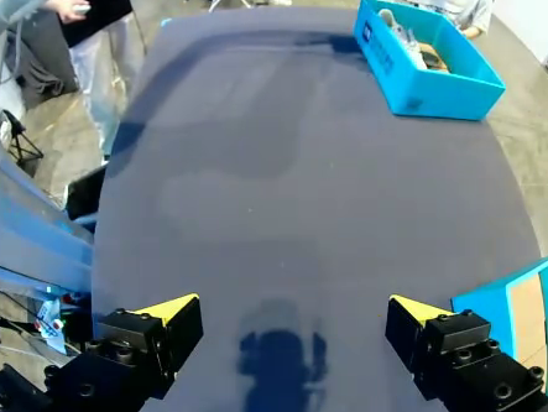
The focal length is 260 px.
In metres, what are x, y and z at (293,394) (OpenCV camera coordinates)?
(0.024, 0.284, 0.318)

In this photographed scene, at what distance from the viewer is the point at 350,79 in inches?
22.35

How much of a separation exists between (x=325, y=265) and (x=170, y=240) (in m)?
0.26

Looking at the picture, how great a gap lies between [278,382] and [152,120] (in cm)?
57.5

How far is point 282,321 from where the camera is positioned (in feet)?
1.20

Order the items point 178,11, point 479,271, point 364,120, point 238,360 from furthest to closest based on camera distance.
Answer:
1. point 178,11
2. point 364,120
3. point 479,271
4. point 238,360

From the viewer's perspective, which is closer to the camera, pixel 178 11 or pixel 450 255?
pixel 450 255

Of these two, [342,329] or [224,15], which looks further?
[224,15]

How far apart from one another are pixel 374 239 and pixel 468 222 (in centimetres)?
22.1

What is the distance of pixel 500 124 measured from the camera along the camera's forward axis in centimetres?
157.0

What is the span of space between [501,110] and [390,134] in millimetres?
2342

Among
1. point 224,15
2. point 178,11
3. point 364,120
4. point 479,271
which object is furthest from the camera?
point 178,11

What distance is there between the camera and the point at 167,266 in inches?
15.83

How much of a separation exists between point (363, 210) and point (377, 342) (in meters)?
0.22

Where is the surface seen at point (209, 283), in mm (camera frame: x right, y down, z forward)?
(-103, 122, 390)

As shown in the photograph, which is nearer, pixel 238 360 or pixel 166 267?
pixel 238 360

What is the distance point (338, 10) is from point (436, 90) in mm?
574

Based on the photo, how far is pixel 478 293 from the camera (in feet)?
0.95

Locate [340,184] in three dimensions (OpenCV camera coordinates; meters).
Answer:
(0.119, -0.038, 0.453)

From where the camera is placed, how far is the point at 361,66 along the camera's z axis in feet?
1.95

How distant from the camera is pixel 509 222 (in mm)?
411

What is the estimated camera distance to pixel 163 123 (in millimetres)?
523

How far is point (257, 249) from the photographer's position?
1.350 ft
